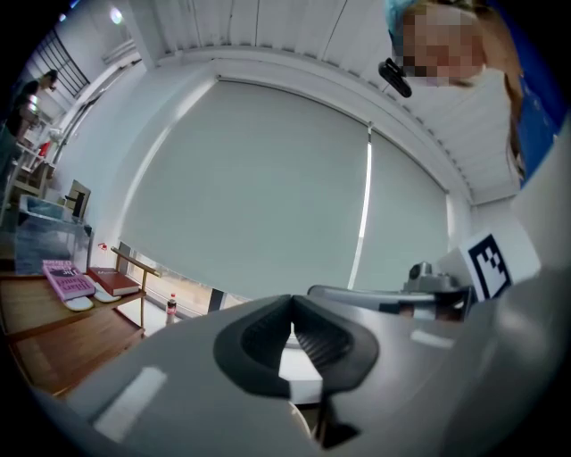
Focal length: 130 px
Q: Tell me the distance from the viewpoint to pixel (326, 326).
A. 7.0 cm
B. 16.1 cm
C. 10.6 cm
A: A.
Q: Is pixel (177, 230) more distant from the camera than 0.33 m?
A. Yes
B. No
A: A.
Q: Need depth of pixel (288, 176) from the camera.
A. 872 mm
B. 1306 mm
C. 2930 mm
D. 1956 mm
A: A.
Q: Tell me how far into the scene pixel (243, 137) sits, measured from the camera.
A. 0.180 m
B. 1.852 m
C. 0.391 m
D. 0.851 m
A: D.
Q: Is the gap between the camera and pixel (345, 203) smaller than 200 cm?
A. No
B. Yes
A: B.
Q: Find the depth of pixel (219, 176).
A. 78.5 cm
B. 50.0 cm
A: A.
